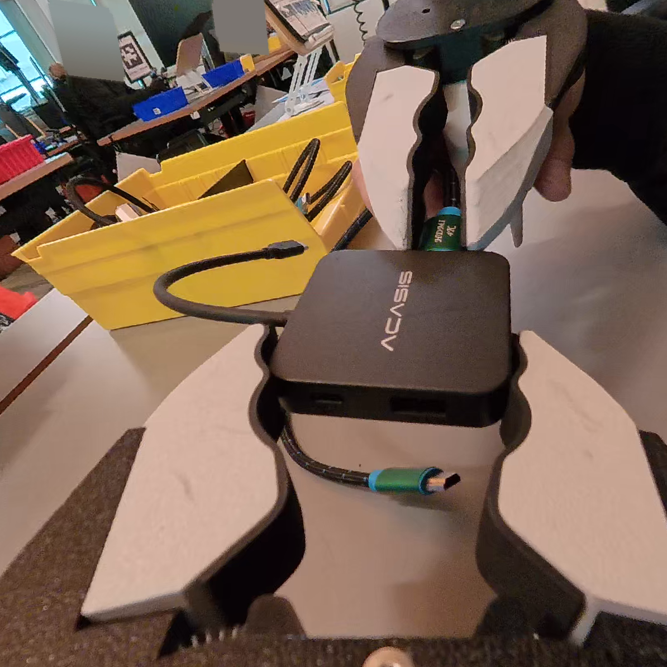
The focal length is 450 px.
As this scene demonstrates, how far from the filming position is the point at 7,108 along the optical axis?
4.88m

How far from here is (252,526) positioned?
6.9cm

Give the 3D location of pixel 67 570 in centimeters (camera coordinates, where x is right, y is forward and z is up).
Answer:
(-3.7, 6.7, -3.4)

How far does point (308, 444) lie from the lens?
10.25 inches

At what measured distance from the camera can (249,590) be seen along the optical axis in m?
0.07

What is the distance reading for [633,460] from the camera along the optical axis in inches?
2.86

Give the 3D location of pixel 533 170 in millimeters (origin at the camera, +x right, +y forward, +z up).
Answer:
(69, 148, 54)

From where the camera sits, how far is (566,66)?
0.503 ft

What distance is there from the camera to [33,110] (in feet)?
18.07

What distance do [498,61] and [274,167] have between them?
0.42 metres

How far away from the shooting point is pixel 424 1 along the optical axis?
0.21 meters

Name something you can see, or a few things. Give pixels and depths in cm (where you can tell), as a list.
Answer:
- yellow bin (181, 251)
- grey table (640, 298): 24.6 cm
- black switch (394, 326): 11.9 cm

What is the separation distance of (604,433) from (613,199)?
0.34 m
